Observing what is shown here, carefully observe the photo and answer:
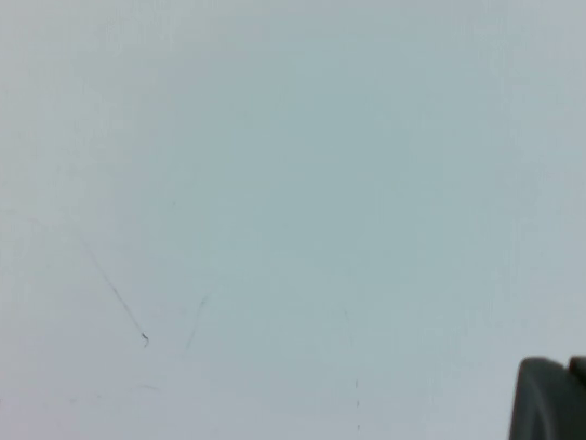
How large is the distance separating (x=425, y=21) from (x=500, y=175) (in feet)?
0.30

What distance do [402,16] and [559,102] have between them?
0.10 metres

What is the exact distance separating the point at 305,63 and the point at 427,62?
0.216 feet

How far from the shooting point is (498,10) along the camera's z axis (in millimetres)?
347

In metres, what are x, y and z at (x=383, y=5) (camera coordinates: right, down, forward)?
(0.048, -0.114, 0.353)

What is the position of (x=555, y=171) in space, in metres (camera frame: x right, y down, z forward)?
(0.141, -0.026, 0.353)

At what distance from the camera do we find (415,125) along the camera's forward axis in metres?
0.36

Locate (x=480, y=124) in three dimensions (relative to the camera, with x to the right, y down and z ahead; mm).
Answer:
(101, -51, 354)

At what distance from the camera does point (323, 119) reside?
0.36 metres

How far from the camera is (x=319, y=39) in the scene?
359 millimetres

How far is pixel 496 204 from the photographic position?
1.173ft

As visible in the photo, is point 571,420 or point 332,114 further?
point 332,114

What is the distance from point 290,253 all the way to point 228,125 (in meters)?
0.08

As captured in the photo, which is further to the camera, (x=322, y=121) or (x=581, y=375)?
(x=322, y=121)

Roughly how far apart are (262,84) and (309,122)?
0.03 meters

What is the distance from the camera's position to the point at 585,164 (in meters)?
0.35

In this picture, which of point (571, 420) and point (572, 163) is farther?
point (572, 163)

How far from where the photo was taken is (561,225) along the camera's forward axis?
1.164 feet

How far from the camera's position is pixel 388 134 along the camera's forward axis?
36.0 cm

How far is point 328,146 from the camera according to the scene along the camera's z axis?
36.4 centimetres

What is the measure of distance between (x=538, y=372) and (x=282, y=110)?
275mm
